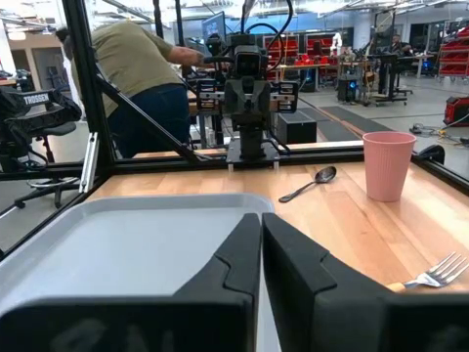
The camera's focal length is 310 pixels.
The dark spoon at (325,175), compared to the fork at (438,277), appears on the left side in the image.
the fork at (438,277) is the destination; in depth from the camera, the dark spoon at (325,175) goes closer
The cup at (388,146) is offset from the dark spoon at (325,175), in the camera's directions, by 2.2 inches right, 1.9 inches up and 6.3 inches back.
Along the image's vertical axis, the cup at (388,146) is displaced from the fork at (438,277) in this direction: up.
